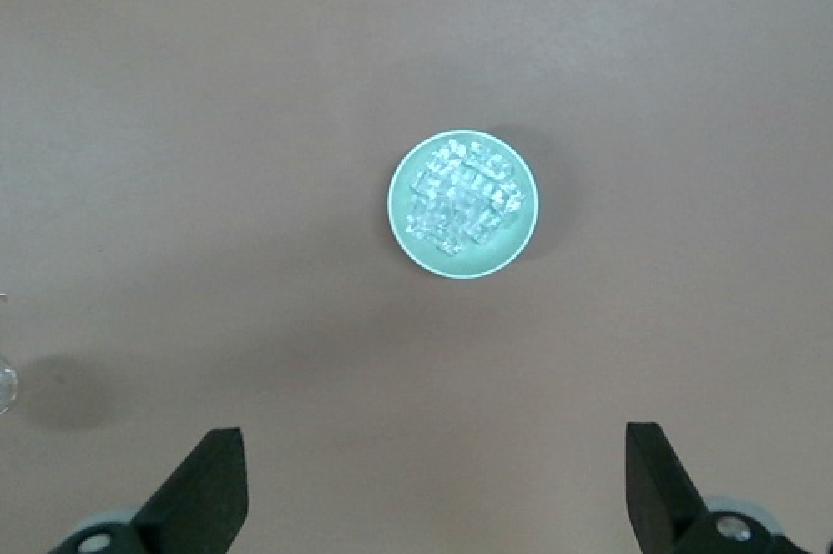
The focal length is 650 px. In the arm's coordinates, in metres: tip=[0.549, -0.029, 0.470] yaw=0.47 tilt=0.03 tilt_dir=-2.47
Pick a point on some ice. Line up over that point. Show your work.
Ice: pixel (459, 202)
Going straight down, the gripper lands at: (478, 207)
Error right in the picture ≈ -0.017 m
Error up in the picture ≈ 0.004 m
Picture right, in the arm's axes = (cos(yaw), sin(yaw)) = (cos(0.47), sin(0.47)) = (0.892, 0.453)
Picture up, in the arm's axes = (-sin(yaw), cos(yaw)) = (-0.453, 0.892)
Move = error right × picture right + error up × picture up = -0.017 × (0.892, 0.453) + 0.004 × (-0.453, 0.892) = (-0.017, -0.004) m
Target = tip + move = (0.549, -0.029) + (-0.017, -0.004) = (0.532, -0.033) m
Distance to move = √((-0.017)² + (-0.004)²) = 0.017 m
Already lined up (within 0.02 m)? 0.017 < 0.02, so yes
